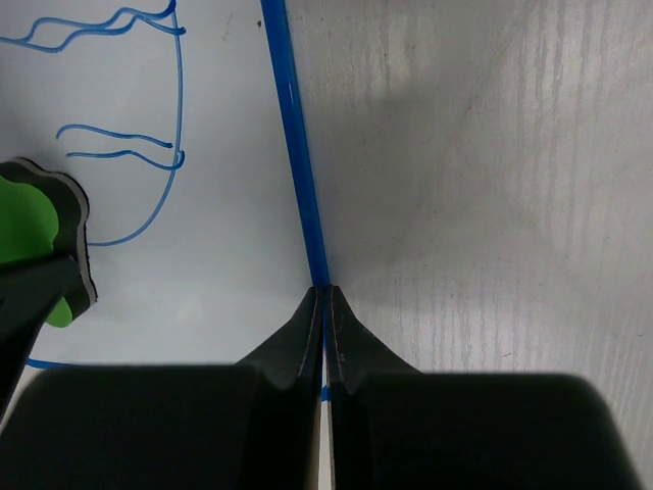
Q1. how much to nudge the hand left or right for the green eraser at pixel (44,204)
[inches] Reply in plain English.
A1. In the left-right direction, the green eraser at pixel (44,204) is displaced from the claw by 4.1 in to the left.

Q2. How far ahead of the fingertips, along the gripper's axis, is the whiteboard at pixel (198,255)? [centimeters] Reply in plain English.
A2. To be level with the whiteboard at pixel (198,255), the gripper must still advance 2.0 cm.

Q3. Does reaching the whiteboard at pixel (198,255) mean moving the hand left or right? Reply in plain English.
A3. The whiteboard at pixel (198,255) is positioned to the gripper's left.

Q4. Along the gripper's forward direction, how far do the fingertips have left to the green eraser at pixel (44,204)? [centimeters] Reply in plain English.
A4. Only counting the approach direction, the green eraser at pixel (44,204) is forward of the fingertip plane by 2.6 cm.

